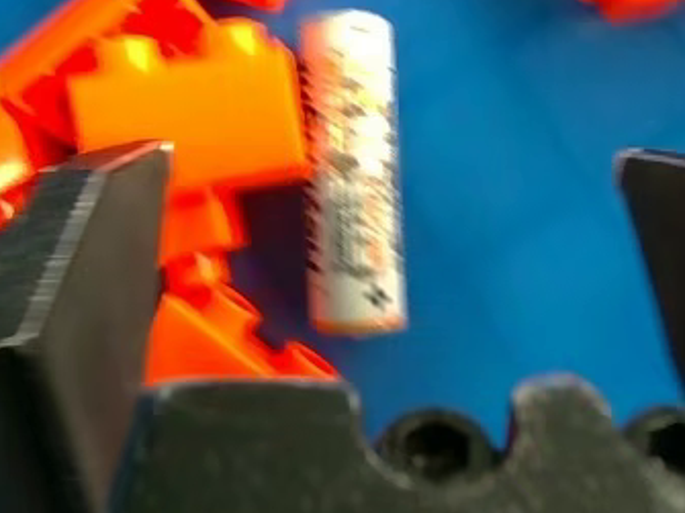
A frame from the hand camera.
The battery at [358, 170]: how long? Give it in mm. 49 millimeters.
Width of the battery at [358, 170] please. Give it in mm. 13 millimeters.
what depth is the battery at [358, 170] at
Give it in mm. 123 millimeters.
